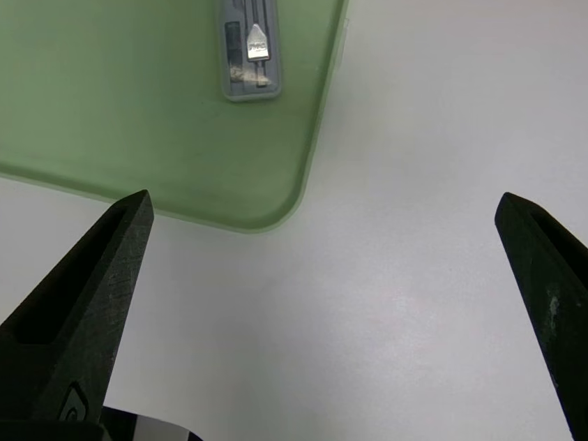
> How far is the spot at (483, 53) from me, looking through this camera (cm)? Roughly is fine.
Approximately 28 cm
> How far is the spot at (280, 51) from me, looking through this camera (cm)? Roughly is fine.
Approximately 27 cm
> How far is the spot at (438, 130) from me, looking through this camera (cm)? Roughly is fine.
Approximately 28 cm
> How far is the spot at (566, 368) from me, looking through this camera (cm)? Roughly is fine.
Approximately 9 cm
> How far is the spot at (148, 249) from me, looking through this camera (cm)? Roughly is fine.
Approximately 29 cm
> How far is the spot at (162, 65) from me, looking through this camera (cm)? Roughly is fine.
Approximately 28 cm
